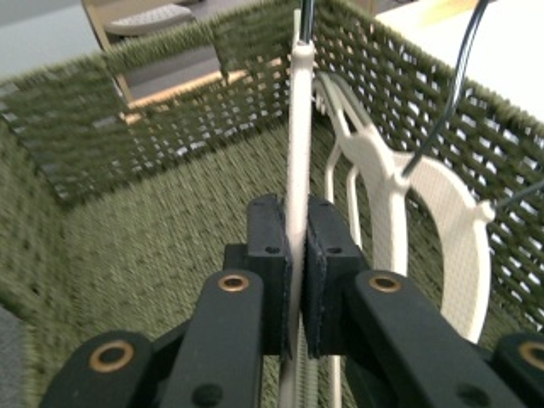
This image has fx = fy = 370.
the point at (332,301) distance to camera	3 in
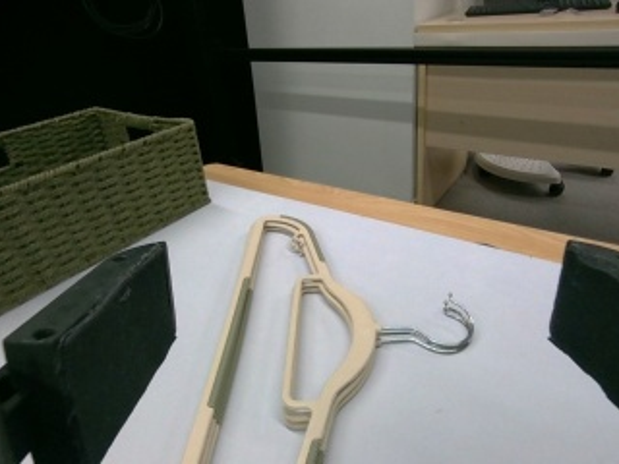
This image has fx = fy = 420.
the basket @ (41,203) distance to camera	17 in
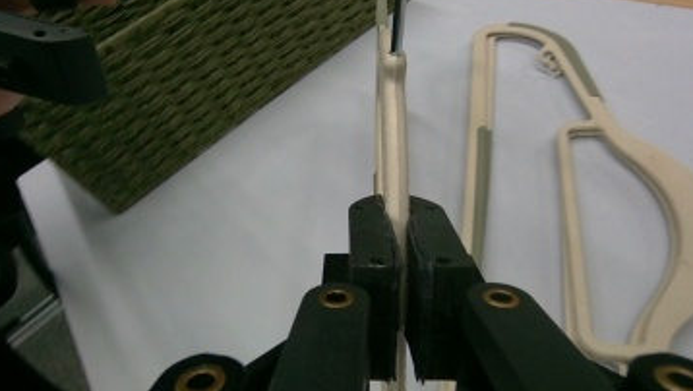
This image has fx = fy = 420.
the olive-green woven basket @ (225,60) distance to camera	14 in
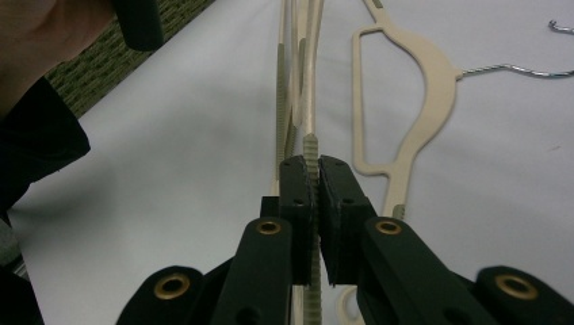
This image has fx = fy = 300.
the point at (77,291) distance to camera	8 in
